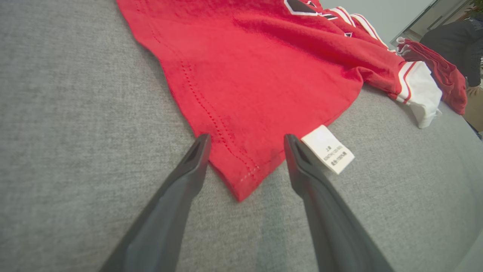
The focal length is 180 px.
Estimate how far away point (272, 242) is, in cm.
9.2
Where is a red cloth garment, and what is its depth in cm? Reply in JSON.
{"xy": [415, 52], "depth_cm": 35.5}
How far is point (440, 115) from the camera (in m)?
0.285
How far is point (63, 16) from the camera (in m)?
0.106
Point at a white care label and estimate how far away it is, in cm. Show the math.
Position in the image: (333, 153)
Endpoints: (311, 132), (346, 166)
Apparent size = √((346 - 311)² + (166 - 132)²) = 49 px
Actual size ≈ 3.0 cm
Depth = focal length × actual size / apparent size = 180 × 3.0 / 49 = 11.0 cm
